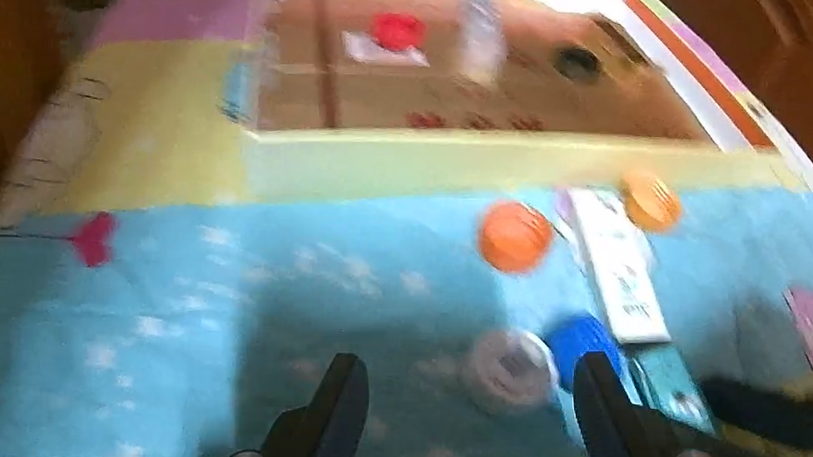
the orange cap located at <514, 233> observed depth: 20 centimeters
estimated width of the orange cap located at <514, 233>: 3 centimeters
